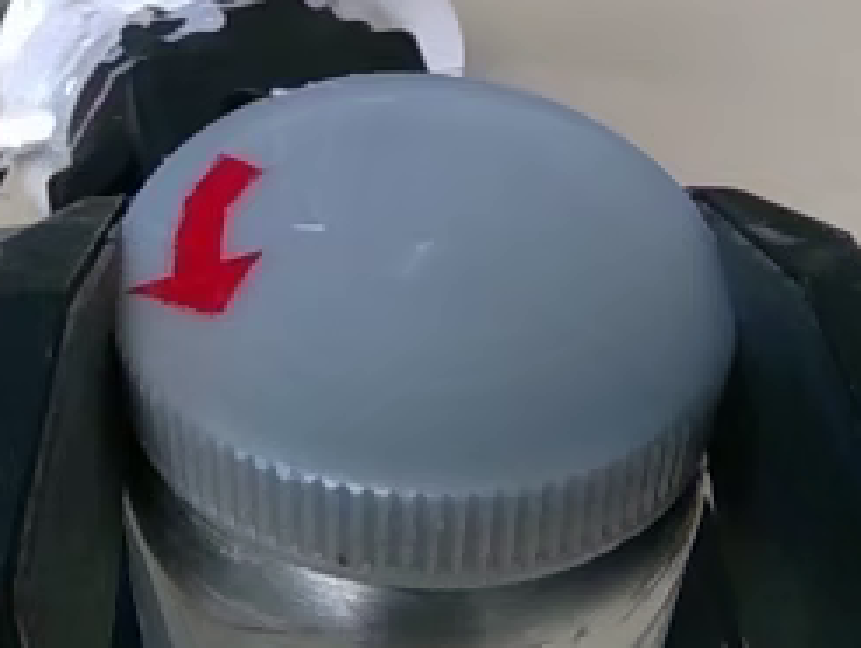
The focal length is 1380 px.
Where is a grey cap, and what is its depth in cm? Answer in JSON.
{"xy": [425, 327], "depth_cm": 9.7}
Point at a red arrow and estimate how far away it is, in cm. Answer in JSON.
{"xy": [204, 274], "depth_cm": 10.4}
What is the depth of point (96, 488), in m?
0.096
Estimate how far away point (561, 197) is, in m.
0.106
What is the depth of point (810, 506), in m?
0.088
